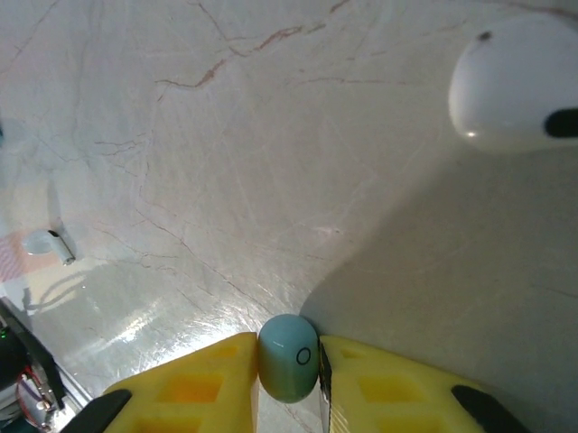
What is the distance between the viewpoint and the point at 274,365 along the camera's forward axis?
0.09 meters

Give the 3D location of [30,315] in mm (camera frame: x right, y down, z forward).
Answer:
(-261, 100, 360)

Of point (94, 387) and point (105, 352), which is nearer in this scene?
point (105, 352)

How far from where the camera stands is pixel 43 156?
180 millimetres

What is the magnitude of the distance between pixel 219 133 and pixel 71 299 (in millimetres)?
208

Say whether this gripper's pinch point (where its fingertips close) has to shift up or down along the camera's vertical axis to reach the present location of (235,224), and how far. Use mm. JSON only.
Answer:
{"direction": "up", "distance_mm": 33}

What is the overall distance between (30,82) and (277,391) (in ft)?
0.56

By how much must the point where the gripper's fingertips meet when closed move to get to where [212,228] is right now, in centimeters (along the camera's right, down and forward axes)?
(-2.3, -3.2, 1.3)

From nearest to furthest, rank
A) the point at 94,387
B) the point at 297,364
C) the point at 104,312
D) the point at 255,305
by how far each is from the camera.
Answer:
the point at 297,364, the point at 255,305, the point at 104,312, the point at 94,387

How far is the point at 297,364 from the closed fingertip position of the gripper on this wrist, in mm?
9

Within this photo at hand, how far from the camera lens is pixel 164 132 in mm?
105

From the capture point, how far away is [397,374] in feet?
0.23

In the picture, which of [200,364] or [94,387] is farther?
[94,387]

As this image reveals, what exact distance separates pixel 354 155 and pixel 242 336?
0.165ft

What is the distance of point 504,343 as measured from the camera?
62mm

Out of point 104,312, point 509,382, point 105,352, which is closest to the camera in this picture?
point 509,382

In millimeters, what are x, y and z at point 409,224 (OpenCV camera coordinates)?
(23, 1, 66)

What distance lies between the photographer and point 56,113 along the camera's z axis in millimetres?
152

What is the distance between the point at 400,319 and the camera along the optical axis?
74 millimetres

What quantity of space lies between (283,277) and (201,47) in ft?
0.20

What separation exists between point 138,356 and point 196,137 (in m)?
0.14

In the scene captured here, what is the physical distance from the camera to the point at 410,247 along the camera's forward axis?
0.220ft

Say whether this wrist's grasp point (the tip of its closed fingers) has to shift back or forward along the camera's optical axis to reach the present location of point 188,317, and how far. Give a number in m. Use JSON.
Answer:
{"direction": "forward", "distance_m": 0.042}

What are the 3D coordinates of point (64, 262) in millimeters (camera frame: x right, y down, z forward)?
(-125, 25, 200)

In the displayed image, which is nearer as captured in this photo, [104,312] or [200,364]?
[200,364]

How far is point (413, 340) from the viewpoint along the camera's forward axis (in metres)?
0.07
